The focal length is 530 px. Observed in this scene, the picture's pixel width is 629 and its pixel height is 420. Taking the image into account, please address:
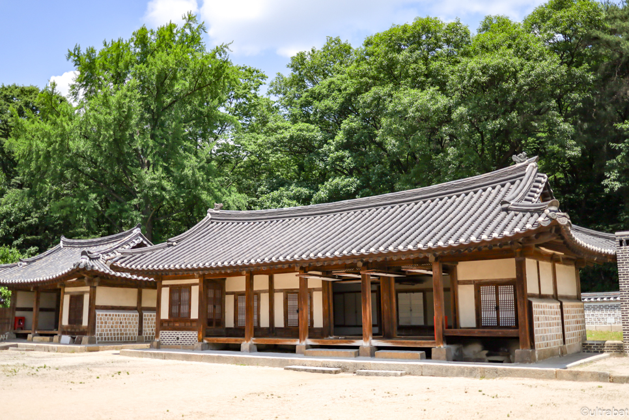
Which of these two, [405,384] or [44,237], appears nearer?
[405,384]

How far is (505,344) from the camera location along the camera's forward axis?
13.6 meters

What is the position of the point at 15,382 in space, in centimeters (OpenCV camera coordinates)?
(-690, 397, 1222)

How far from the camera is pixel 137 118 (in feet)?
108

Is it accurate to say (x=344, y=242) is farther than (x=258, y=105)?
No

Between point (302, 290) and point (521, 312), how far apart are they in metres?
6.55

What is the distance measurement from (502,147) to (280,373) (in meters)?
22.0

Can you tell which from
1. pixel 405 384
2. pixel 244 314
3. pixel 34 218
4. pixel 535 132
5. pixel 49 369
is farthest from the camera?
pixel 34 218

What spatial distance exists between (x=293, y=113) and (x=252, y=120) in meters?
5.01

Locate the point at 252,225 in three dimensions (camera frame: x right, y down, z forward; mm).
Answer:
(-2542, 626, 21672)

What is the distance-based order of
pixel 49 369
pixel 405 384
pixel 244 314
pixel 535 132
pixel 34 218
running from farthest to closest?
pixel 34 218
pixel 535 132
pixel 244 314
pixel 49 369
pixel 405 384

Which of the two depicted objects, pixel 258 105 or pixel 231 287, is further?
pixel 258 105

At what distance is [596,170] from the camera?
29.9 metres

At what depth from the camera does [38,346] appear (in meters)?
22.5

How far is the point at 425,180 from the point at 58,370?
2225 centimetres

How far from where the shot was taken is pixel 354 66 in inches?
1459

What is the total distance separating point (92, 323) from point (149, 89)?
17.2m

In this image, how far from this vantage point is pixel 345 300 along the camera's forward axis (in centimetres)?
2061

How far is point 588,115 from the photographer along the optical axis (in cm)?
2992

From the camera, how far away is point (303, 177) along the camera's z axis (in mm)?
39375

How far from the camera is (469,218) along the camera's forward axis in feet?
47.5

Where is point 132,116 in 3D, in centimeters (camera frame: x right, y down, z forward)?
(-1097, -563, 3194)

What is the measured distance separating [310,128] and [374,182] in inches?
251
